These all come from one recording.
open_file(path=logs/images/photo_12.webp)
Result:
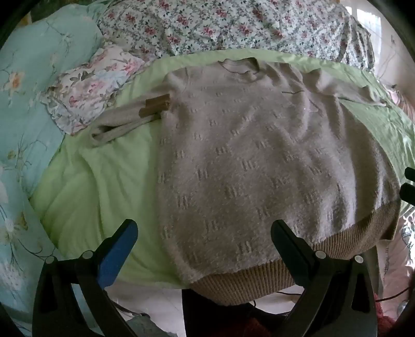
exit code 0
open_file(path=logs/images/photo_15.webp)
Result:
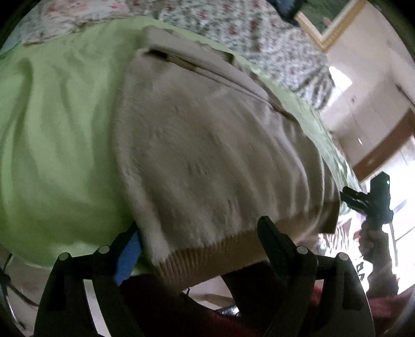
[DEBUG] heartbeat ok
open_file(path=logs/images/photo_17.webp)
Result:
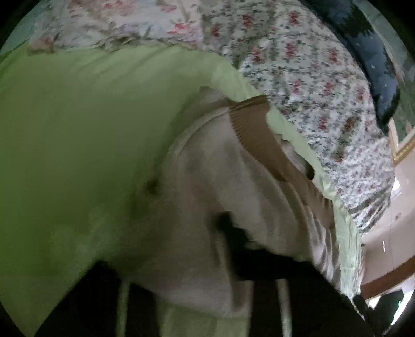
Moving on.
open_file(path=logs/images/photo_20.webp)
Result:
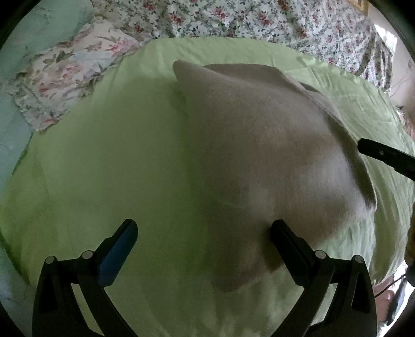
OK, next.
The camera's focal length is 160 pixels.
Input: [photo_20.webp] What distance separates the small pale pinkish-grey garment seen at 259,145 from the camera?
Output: 12.2 cm
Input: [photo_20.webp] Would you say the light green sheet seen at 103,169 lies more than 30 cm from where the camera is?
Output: no
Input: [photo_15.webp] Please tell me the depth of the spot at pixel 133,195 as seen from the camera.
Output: 10.0 cm
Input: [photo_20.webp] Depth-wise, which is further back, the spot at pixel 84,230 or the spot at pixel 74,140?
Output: the spot at pixel 74,140
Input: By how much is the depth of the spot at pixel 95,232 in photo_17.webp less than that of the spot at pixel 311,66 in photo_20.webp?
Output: 25.8 cm
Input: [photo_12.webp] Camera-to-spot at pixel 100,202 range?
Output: 22.2 cm
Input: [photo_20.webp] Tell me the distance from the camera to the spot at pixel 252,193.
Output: 11.1 cm
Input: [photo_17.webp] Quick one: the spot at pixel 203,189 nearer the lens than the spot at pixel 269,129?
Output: yes
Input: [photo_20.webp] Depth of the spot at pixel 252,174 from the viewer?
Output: 11.5 cm
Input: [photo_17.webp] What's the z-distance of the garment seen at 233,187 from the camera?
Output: 15.0 cm
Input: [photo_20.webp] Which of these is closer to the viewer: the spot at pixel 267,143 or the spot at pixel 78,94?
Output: the spot at pixel 267,143
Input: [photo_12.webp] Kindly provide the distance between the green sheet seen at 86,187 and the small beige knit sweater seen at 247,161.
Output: 29.4 cm
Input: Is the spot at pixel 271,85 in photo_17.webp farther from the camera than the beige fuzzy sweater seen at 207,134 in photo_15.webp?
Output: yes
